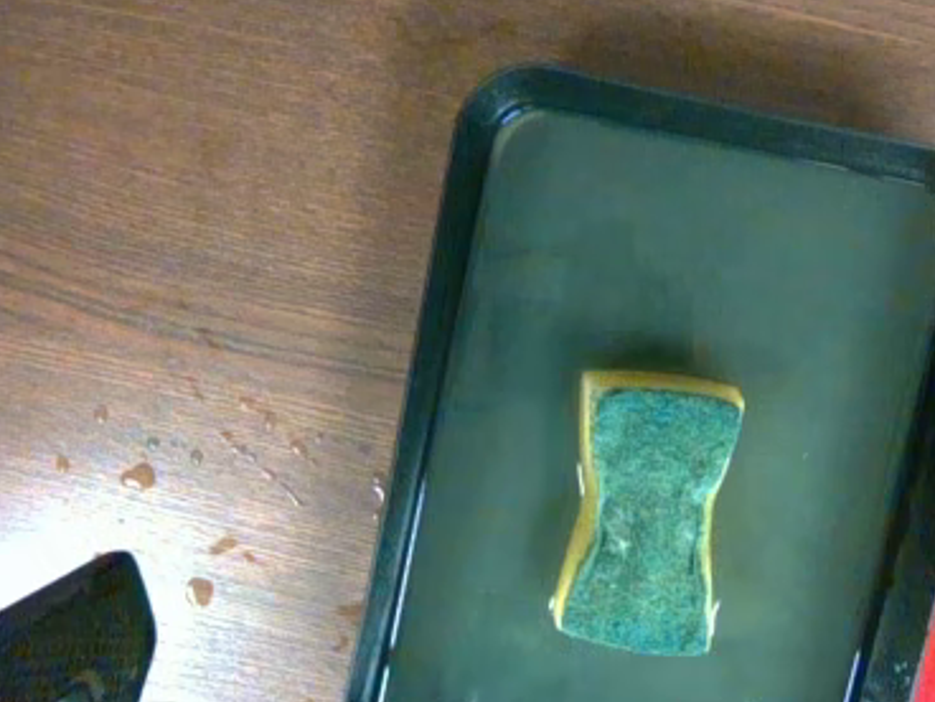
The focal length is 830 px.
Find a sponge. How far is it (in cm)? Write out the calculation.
Position in the image: (636, 606)
Edge pixels: (628, 648), (665, 374)
Size in pixels = √((665 − 628)² + (648 − 374)²) = 276 px
Physical size ≈ 9.7 cm
Depth = focal length × physical size / size in pixels = 830 × 9.7 / 276 = 29.2 cm
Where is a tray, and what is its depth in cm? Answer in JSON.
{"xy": [679, 235], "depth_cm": 30.5}
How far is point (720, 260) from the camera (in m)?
0.305
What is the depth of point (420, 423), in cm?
29.9
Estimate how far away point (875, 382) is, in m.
0.305
